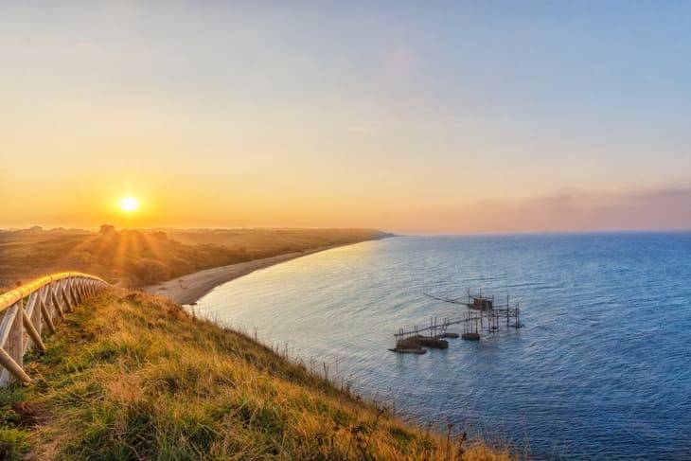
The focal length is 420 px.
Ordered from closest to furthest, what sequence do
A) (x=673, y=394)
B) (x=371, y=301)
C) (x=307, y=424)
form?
(x=307, y=424) < (x=673, y=394) < (x=371, y=301)

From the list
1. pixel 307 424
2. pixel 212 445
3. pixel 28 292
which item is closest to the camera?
pixel 212 445

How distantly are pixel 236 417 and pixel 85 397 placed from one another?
2693mm

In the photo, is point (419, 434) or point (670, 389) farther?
point (670, 389)

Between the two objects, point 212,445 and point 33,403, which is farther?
point 33,403

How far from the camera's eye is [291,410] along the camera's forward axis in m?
7.27

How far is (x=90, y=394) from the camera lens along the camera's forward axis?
23.6 feet

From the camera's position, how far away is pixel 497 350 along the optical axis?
41938mm

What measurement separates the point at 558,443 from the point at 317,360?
1892 cm

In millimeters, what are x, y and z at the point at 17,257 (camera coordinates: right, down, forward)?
(-56318, 4551, 72125)

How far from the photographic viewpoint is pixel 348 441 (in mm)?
6484

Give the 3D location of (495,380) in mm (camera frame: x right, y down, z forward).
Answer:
(11776, 11739, 32969)

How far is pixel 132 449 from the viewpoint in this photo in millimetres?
5531

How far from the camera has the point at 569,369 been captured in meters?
35.2

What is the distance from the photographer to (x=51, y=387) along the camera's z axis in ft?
24.5

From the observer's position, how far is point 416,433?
10.9 m

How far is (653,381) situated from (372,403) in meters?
24.2

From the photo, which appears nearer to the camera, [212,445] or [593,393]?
[212,445]

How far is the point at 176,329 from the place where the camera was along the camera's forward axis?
18.7 meters

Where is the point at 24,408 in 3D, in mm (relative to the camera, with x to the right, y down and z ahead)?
(-4943, 2737, 6461)

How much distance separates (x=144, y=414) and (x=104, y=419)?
515 millimetres

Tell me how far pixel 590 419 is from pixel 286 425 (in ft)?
86.8

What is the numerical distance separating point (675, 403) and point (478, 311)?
31.0m
